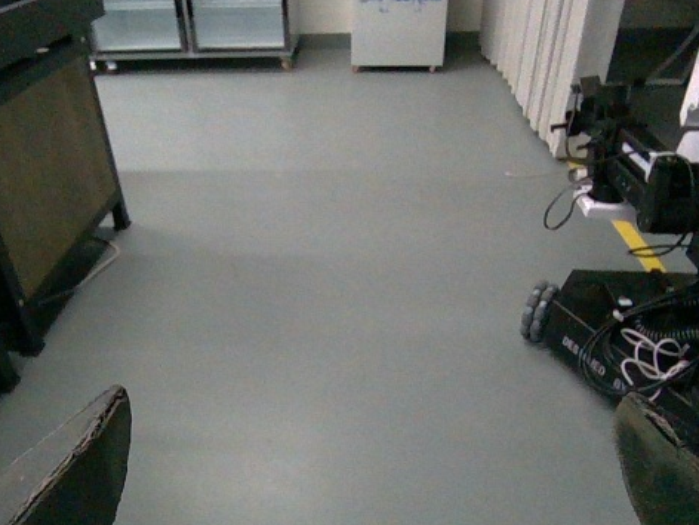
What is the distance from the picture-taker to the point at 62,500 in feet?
0.246

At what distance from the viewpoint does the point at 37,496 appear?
0.229ft

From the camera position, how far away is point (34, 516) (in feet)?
0.227

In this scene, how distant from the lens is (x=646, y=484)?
0.091 metres

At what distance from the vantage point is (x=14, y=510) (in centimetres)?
6.7
